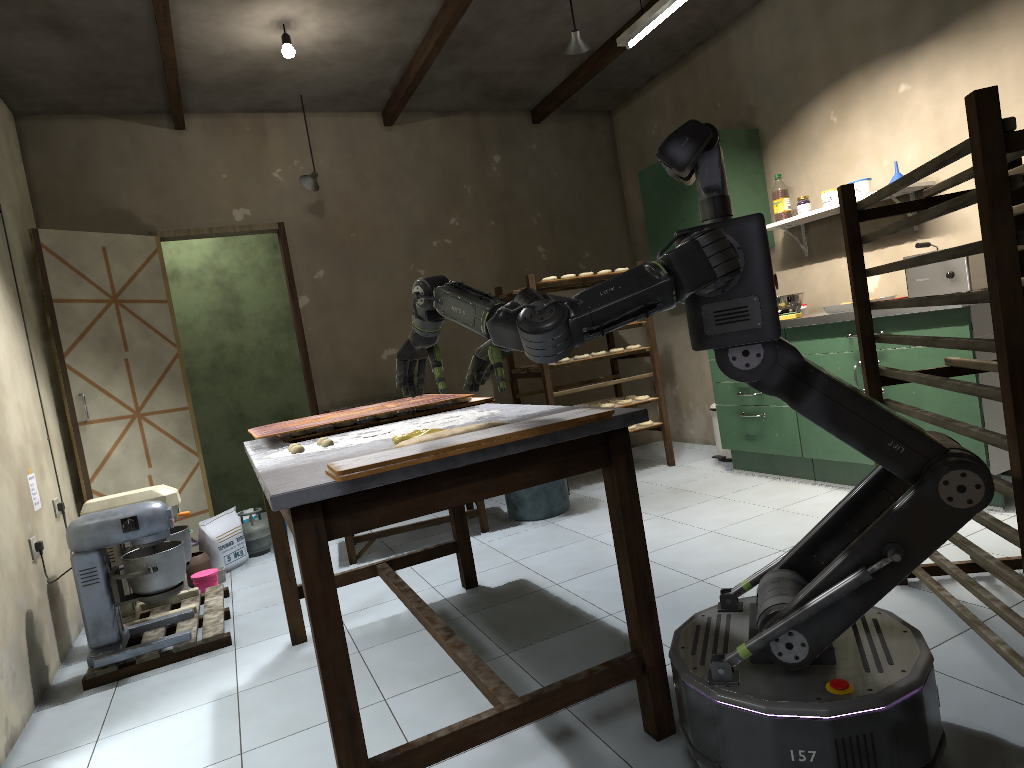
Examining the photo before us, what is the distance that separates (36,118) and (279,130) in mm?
1305

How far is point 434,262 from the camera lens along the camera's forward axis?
15.251 ft

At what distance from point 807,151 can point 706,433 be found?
6.813 ft

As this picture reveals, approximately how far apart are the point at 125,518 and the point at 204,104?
8.673 feet

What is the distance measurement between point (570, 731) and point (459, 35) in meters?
3.443

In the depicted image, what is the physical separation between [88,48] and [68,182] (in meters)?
0.935

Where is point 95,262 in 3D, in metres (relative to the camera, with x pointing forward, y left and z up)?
(3.550, 2.250, 0.656)

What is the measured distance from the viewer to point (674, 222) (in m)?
4.318

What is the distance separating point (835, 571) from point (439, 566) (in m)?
2.164

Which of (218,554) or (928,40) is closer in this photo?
(928,40)

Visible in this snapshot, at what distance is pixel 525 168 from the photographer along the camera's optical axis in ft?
16.238

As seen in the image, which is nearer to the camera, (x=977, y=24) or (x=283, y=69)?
(x=977, y=24)

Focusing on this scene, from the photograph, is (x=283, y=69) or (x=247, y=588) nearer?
(x=247, y=588)

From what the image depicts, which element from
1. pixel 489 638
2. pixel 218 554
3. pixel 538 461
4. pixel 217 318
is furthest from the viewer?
pixel 217 318

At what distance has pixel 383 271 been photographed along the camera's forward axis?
14.763 feet

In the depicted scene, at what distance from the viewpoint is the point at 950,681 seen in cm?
158.3

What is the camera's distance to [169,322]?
3875 millimetres

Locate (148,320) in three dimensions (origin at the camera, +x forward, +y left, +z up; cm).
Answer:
(376.7, 208.3, 36.4)

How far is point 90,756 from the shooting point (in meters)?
1.906

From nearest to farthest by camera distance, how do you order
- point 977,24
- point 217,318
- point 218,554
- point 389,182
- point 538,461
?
point 538,461
point 977,24
point 218,554
point 389,182
point 217,318

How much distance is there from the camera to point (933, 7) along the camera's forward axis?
2.979m

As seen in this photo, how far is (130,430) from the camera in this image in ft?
11.835

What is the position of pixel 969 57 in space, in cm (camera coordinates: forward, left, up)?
(288.3, -200.7, 143.2)
